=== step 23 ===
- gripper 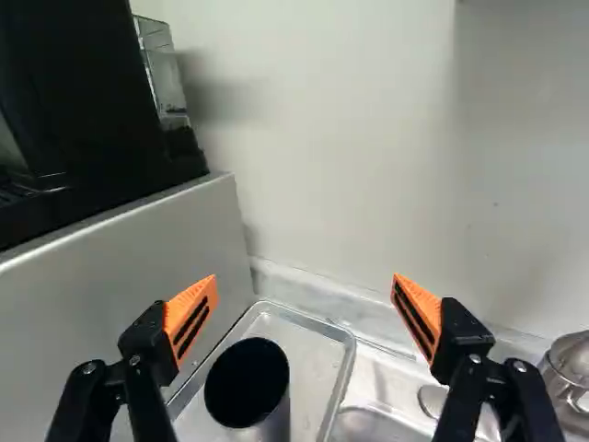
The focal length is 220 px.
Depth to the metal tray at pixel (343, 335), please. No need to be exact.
0.43 m
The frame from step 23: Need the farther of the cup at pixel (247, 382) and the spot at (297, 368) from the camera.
the spot at (297, 368)
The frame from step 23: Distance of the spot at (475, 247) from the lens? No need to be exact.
0.32 m
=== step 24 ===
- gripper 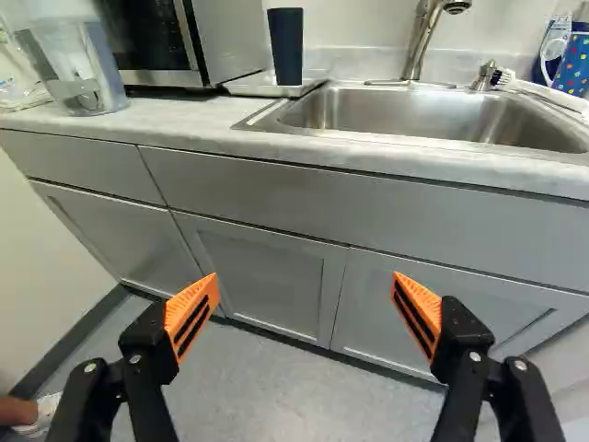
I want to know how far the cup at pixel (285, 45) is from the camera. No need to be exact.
0.50 m
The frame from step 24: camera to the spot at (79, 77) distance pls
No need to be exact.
0.45 m
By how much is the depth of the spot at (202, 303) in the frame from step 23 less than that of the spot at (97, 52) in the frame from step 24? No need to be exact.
0.27 m
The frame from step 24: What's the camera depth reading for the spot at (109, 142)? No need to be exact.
0.50 m
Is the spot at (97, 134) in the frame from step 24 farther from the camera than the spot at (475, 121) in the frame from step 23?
yes
